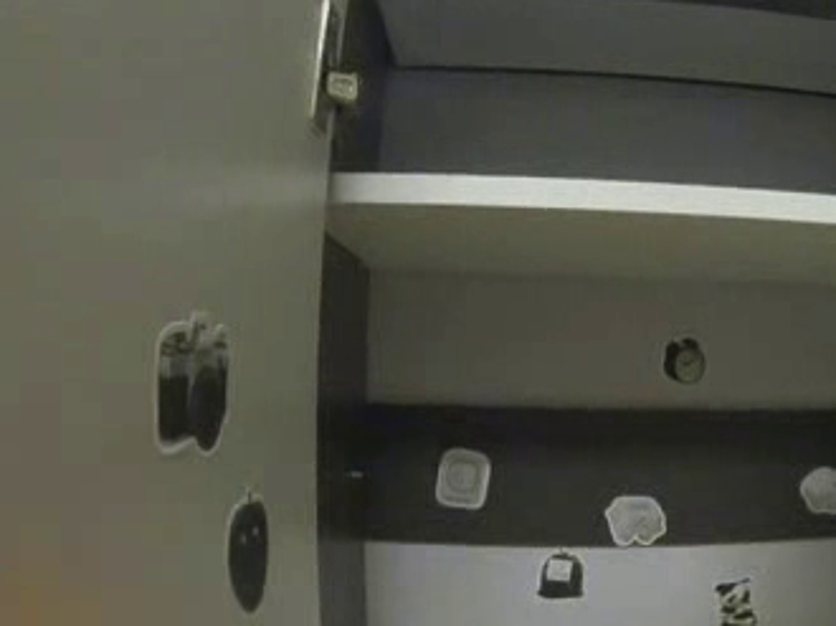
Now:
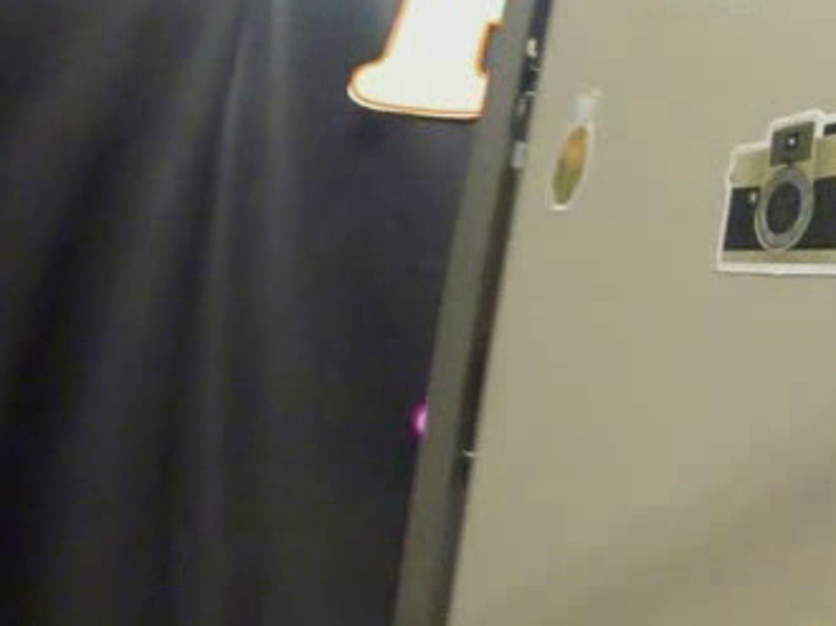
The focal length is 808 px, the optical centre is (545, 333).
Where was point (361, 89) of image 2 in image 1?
hidden
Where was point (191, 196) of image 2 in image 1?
hidden
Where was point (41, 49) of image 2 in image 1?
out of view
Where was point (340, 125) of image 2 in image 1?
hidden
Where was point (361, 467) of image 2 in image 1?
hidden
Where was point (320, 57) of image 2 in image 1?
hidden
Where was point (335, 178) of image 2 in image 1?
hidden
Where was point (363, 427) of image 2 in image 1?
hidden
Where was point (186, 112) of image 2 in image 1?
hidden
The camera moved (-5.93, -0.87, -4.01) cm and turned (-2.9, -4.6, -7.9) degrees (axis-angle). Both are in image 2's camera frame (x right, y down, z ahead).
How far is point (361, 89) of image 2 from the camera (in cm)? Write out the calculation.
Match in image 1: hidden, so can't triangulate
Depth by eye ≈ 88.9 cm
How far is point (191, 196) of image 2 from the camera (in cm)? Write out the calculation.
Match in image 1: hidden, so can't triangulate
Depth by eye ≈ 85.5 cm
